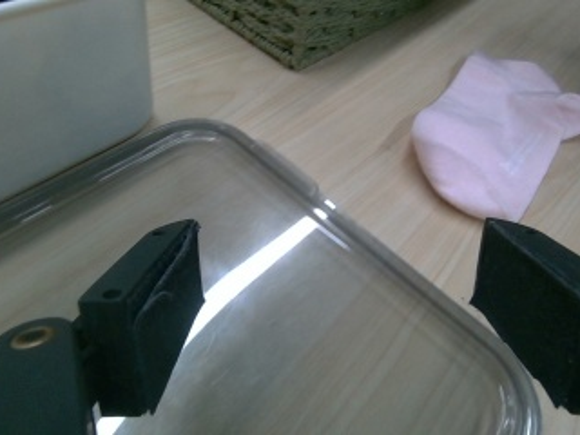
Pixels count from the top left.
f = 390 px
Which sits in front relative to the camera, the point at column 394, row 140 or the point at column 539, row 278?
The point at column 539, row 278

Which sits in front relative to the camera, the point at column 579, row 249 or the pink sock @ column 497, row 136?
The point at column 579, row 249

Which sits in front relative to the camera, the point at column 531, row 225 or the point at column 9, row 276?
The point at column 9, row 276

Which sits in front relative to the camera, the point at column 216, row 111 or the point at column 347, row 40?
The point at column 216, row 111

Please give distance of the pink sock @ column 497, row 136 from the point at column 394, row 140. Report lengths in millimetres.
Approx. 70 mm

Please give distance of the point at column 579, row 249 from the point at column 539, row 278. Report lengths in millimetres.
Approx. 163 mm

